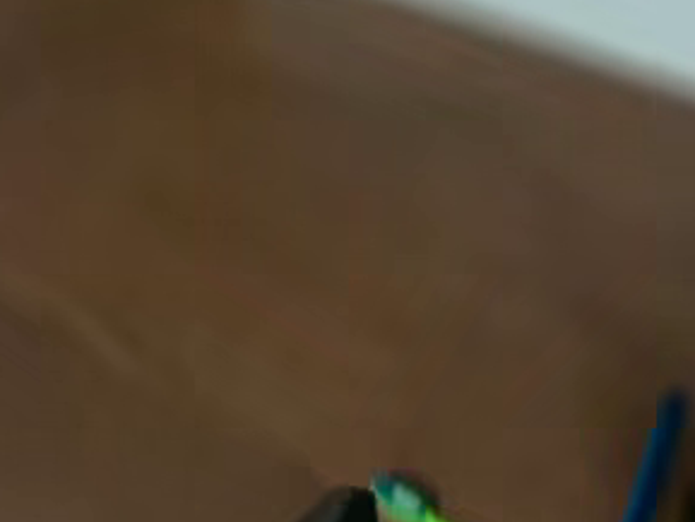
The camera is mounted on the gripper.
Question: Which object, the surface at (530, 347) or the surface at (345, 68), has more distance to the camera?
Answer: the surface at (345, 68)

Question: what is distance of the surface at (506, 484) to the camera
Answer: ~36.5 centimeters

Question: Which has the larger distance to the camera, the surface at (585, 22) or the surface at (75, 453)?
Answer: the surface at (585, 22)

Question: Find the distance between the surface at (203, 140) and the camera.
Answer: ~56.0 centimeters

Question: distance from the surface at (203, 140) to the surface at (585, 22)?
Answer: ~27.6 centimeters

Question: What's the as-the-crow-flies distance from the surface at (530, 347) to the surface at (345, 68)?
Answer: ~27.4 centimeters

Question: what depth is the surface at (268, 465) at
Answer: ~39.9 centimeters

